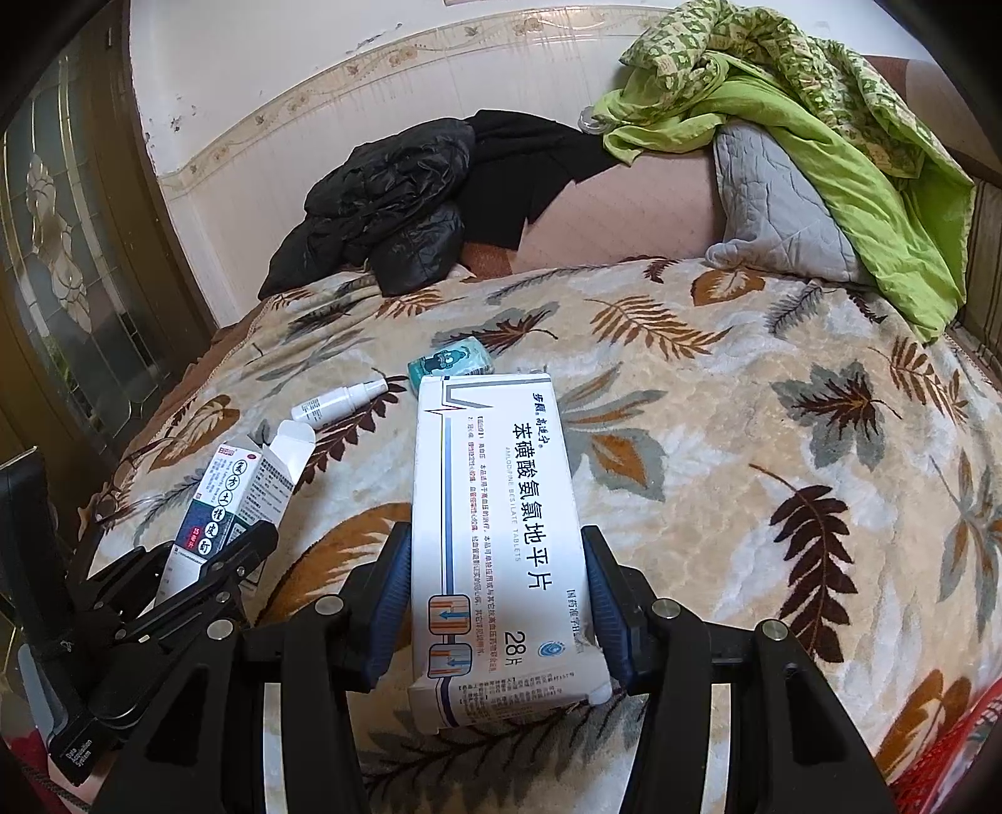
- Looking at the wider white tablet box, how wide is it?
- 50 mm
- From this vantage point, how far off is the wider white tablet box?
- 120 mm
